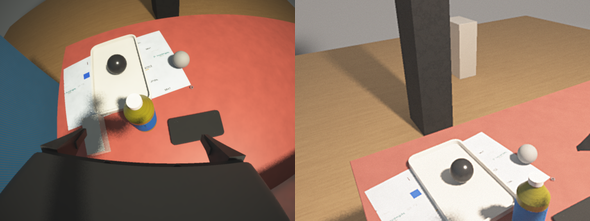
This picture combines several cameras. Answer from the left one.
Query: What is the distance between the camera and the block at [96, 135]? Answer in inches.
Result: About 14.8 in
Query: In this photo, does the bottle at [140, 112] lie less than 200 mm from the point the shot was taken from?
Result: No
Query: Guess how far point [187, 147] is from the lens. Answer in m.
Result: About 0.380 m
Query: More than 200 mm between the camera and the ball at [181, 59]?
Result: Yes
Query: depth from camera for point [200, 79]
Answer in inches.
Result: About 17.2 in
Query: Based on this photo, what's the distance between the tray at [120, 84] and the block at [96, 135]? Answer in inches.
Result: About 7.3 in
